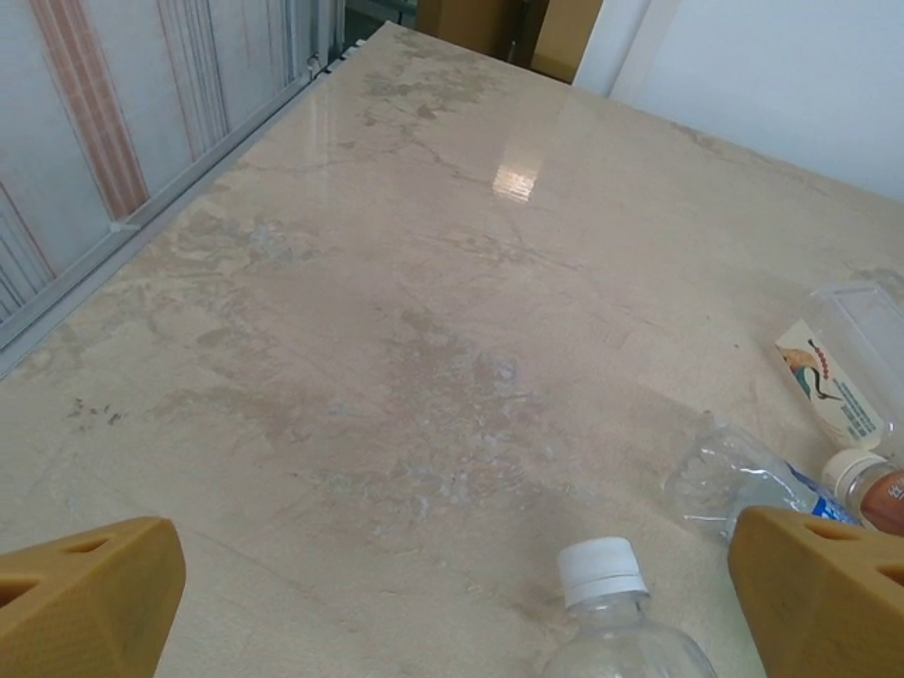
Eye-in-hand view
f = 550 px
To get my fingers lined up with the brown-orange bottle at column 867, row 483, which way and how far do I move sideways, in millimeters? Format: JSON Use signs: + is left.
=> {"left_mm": -202}
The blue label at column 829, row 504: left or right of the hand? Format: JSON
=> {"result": "right"}
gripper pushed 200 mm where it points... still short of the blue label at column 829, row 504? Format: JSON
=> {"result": false}
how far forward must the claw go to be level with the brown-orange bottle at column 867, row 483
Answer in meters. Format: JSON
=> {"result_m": 0.138}
